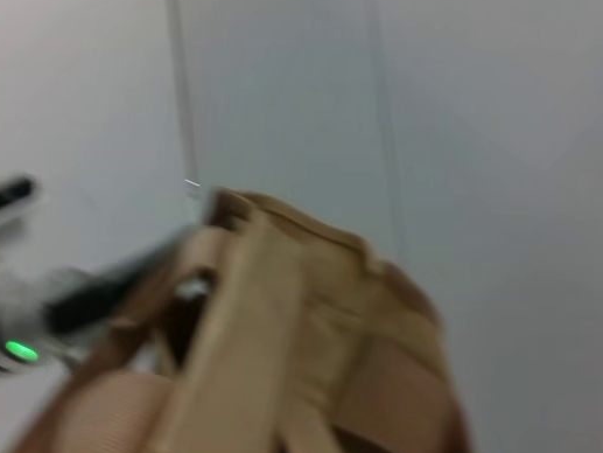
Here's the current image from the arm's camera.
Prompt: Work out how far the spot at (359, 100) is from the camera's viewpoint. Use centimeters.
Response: 74

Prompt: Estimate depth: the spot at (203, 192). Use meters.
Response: 1.01

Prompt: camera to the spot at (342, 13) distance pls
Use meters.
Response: 0.74

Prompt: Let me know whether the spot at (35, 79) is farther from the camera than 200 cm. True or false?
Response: false

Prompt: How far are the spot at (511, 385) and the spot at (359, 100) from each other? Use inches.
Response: 13

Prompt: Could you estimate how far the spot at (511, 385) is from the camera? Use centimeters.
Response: 64

